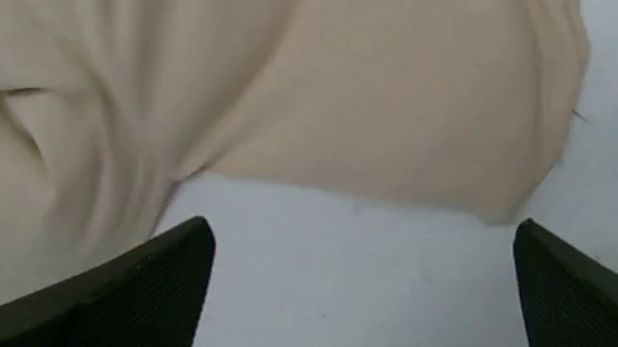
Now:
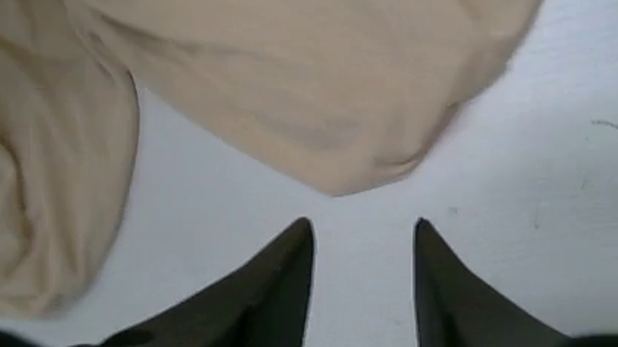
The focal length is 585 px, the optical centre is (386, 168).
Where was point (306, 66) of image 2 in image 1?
[207, 35]
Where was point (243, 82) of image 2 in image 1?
[136, 54]
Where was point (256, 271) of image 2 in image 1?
on the gripper
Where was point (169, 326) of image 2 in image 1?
on the gripper
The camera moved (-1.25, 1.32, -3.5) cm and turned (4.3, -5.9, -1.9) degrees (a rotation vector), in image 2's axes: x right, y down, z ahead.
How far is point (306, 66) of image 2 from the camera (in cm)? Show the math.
Match in image 1: (207, 35)
Lens distortion: small
Without the rotation = (207, 35) rotated by (-4.3, 5.9, 1.9) degrees = (277, 79)
Disparity in x = 277 - 306 = -29 px
Pixels from centre = 277 - 386 = -109 px
Depth = (focal length · move right - pixels from centre · move ahead) / disparity = (585 · (-1.25) - (-109) · (-3.5)) / (-29) = (-731.25 - 381.5) / (-29) = -1112.75 / (-29) = 38.4 cm
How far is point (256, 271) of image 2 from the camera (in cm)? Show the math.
Match in image 1: it moves with the camera, so can't triangulate
Depth ≈ 10.7 cm
